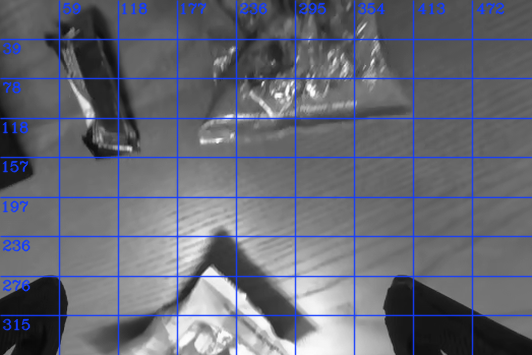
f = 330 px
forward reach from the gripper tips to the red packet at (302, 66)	0.097 m.
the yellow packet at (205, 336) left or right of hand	Left.
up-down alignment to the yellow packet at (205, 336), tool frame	0.115 m down.
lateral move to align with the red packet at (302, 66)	0.038 m to the right.
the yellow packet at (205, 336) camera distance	0.221 m.
